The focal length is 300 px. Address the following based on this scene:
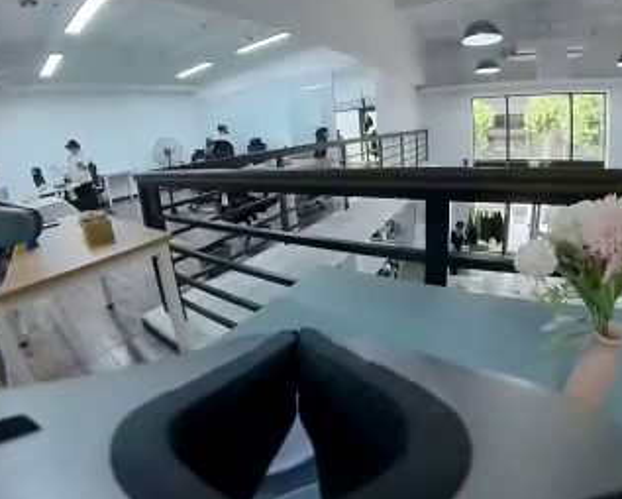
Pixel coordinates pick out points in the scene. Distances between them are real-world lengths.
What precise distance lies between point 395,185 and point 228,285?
1.695 metres

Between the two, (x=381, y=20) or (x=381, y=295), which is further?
(x=381, y=20)

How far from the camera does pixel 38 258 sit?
3.279 feet

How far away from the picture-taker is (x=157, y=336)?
1802 millimetres

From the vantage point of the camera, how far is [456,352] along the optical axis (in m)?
0.489

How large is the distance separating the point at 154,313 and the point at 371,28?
4.513 metres

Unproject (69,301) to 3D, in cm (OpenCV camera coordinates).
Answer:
(-201.6, 52.8, 211.1)

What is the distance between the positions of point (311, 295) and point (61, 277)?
0.904 m

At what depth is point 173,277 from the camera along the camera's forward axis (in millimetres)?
1328

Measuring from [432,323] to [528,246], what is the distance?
317 mm

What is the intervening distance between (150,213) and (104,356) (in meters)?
0.945

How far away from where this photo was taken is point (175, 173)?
1.256 m

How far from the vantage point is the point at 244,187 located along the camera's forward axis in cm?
103.6

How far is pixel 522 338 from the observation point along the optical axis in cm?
48.2

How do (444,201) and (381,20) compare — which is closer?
(444,201)

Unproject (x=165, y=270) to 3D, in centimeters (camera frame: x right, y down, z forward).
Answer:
(-66.2, 11.2, 128.8)

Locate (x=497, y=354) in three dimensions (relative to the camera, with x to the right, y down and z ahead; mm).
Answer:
(313, 188, 463)

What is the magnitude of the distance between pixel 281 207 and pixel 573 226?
8.125 feet

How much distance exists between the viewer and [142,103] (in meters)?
5.173

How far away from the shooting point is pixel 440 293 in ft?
2.174
